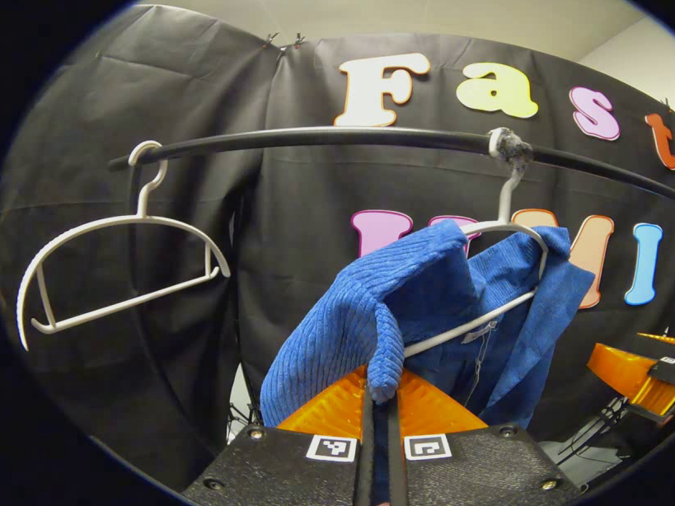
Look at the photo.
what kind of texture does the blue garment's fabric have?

ribbed, like corduroy

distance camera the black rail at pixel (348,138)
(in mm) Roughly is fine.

The distance between the lens and the black rail at pixel (348,138) is 184 mm.

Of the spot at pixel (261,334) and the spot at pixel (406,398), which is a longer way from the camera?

Of the spot at pixel (261,334) and the spot at pixel (406,398), the one with the larger depth is the spot at pixel (261,334).

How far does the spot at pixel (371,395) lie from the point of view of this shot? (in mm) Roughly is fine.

The spot at pixel (371,395) appears at a camera distance of 102 mm.

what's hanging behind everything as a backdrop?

black fabric sheets

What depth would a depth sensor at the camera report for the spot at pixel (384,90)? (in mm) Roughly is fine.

The estimated depth of the spot at pixel (384,90) from the camera is 618 mm.

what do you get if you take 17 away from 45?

45 minus 17 is 28.

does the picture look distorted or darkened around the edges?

yes, it has a wide fisheye look with dark, rounded corners.

